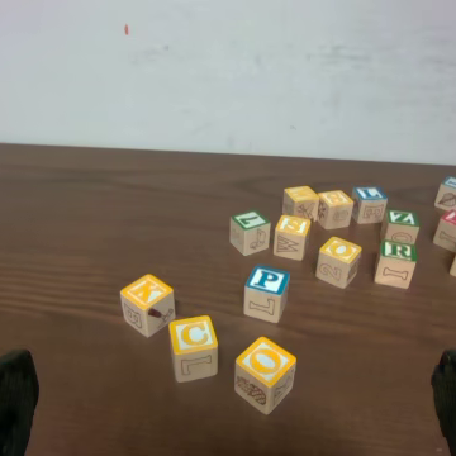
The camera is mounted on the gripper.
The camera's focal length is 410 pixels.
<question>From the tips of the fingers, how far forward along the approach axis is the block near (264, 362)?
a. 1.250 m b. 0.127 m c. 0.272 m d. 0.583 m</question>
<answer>b</answer>
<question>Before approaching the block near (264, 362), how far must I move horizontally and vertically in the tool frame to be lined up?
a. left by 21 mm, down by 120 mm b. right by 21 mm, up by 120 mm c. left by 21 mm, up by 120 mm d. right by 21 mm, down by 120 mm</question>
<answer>d</answer>
